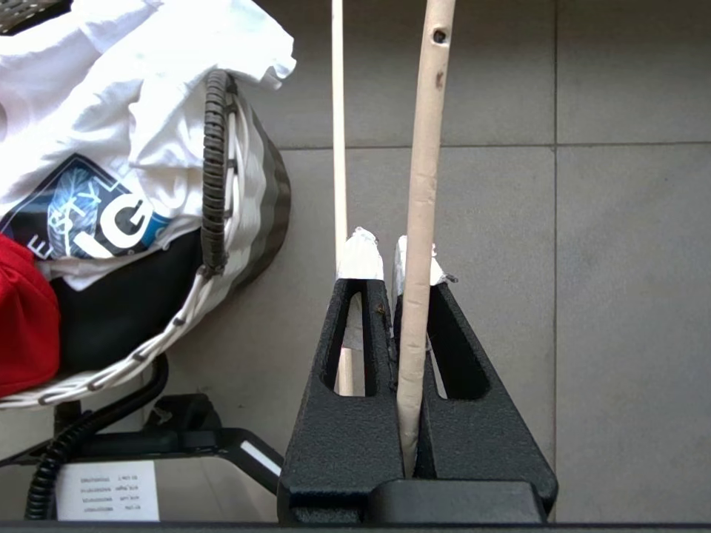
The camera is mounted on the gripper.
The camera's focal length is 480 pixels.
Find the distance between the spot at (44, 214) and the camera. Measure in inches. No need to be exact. about 14 inches
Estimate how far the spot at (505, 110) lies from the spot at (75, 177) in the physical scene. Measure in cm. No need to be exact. about 53 centimetres
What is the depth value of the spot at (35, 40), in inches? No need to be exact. about 13 inches
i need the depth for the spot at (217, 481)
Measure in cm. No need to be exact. about 45 centimetres
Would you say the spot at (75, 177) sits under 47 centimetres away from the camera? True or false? true
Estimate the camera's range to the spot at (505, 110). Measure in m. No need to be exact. about 0.66 metres
